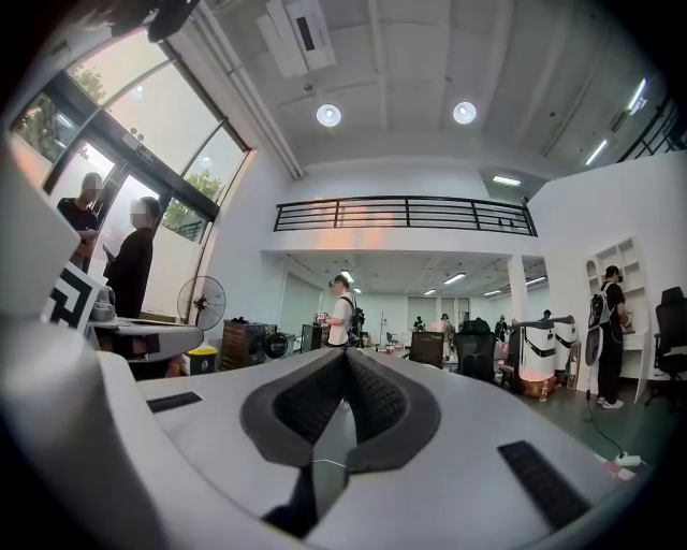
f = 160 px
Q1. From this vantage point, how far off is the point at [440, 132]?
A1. 3.5 m

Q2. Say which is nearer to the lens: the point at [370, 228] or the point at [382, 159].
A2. The point at [370, 228]

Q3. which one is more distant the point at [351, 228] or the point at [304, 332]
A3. The point at [304, 332]

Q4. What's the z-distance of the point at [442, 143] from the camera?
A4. 3.4 m

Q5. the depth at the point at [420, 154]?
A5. 3.4 m

